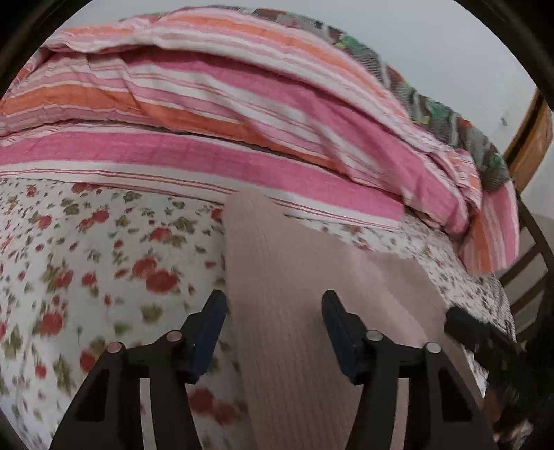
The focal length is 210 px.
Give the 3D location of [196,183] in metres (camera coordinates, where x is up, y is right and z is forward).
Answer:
(0.064, -0.086, 0.219)

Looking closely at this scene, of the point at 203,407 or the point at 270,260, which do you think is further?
the point at 270,260

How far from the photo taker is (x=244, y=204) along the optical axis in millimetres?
193

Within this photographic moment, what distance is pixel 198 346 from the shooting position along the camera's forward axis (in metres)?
0.074

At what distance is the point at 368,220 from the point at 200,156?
258mm

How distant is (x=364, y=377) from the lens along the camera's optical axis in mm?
64

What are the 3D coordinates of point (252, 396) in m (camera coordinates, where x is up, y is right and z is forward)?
(-0.091, -0.013, 0.101)

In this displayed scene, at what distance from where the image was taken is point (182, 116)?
216 millimetres

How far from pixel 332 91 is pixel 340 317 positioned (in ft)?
0.869

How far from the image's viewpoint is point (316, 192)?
0.939 ft

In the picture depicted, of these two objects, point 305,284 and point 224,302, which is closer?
point 224,302

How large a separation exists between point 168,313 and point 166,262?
4.5 cm

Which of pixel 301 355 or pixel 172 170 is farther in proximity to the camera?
pixel 172 170

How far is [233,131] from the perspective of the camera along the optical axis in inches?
9.78

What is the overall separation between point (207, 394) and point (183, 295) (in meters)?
0.076

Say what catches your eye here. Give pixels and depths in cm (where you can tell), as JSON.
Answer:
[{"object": "pale pink ribbed knit garment", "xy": [294, 312], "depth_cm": 12.9}, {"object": "floral bedsheet", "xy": [87, 260]}]

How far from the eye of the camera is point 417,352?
65 millimetres

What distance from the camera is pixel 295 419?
0.087 m
